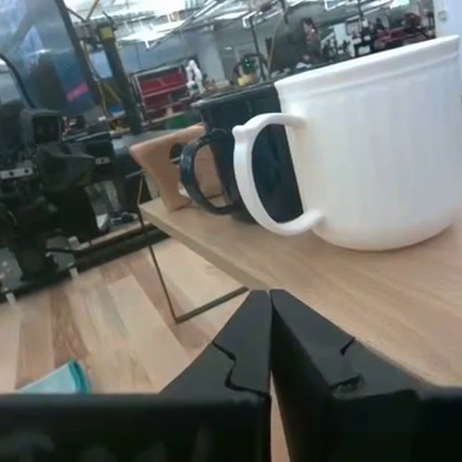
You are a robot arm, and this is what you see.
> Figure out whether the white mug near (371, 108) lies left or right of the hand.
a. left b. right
b. right
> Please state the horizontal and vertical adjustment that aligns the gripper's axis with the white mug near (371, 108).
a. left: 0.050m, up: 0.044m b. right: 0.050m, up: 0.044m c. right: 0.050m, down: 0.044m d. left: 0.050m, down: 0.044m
b. right: 0.050m, up: 0.044m
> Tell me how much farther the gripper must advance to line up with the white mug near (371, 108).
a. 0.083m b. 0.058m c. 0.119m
a. 0.083m
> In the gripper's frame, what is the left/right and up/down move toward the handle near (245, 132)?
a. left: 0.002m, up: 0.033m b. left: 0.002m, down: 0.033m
a. left: 0.002m, up: 0.033m
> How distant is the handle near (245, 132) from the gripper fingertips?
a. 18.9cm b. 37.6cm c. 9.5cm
c. 9.5cm
